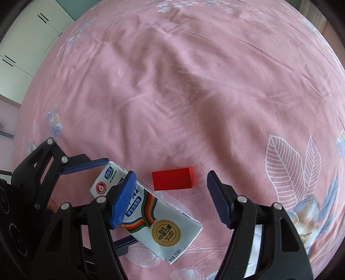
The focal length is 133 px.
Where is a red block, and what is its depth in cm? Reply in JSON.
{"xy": [172, 179], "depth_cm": 12.1}
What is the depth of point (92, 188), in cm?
12.2
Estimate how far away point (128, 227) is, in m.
0.10
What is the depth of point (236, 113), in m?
0.13
